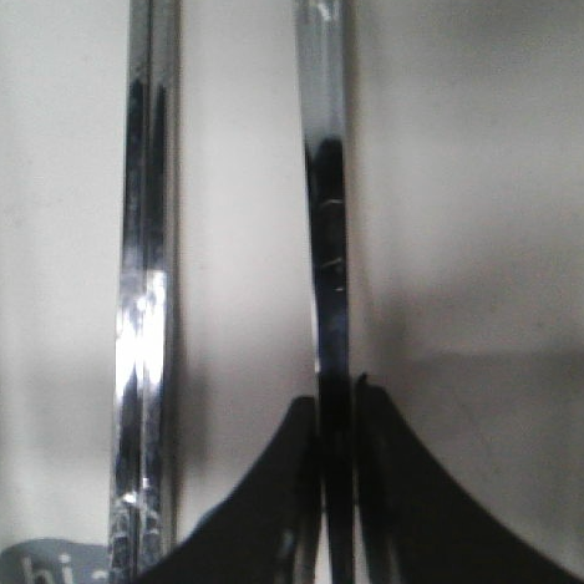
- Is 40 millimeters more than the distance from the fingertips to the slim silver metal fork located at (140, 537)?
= no
